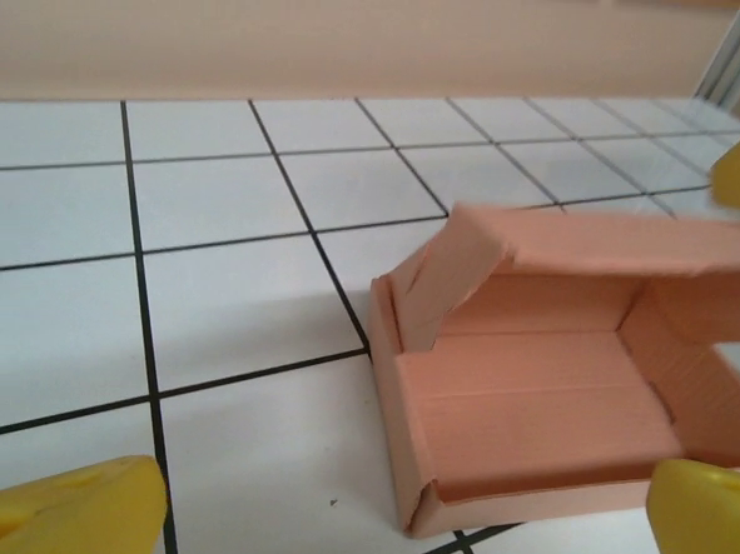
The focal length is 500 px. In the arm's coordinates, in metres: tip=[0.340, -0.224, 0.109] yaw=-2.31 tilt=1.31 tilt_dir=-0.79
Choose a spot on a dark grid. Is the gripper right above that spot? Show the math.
Dark grid: at (463, 544)
Where the gripper would land: below the picture
Gap right in the picture ≈ 0.041 m
Gap up in the picture ≈ 0.032 m
Picture right, in the arm's axes = (cos(yaw), sin(yaw)) = (cos(-2.31), sin(-2.31)) = (-0.674, -0.739)
Picture up, in the arm's axes = (-sin(yaw), cos(yaw)) = (0.739, -0.674)
Move = gap right × picture right + gap up × picture up = 0.041 × (-0.674, -0.739) + 0.032 × (0.739, -0.674) = (-0.004, -0.052) m
Goal = tip + move = (0.340, -0.224) + (-0.004, -0.052) = (0.336, -0.276) m
Distance to move = √((-0.004)² + (-0.052)²) = 0.052 m
Lined up (within 0.02 m)? 0.052 ≥ 0.02, so no
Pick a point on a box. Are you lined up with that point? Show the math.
Box: at (546, 362)
Where the gripper would land: below the picture
Gap right in the picture ≈ 0.094 m
Gap up in the picture ≈ 0.129 m
Picture right, in the arm's axes = (cos(yaw), sin(yaw)) = (cos(-2.31), sin(-2.31)) = (-0.674, -0.739)
Picture up, in the arm's axes = (-sin(yaw), cos(yaw)) = (0.739, -0.674)
Move = gap right × picture right + gap up × picture up = 0.094 × (-0.674, -0.739) + 0.129 × (0.739, -0.674) = (0.032, -0.156) m
Goal = tip + move = (0.340, -0.224) + (0.032, -0.156) = (0.372, -0.380) m
Distance to move = √(0.032² + (-0.156)²) = 0.159 m
Lined up (within 0.02 m)? 0.159 ≥ 0.02, so no
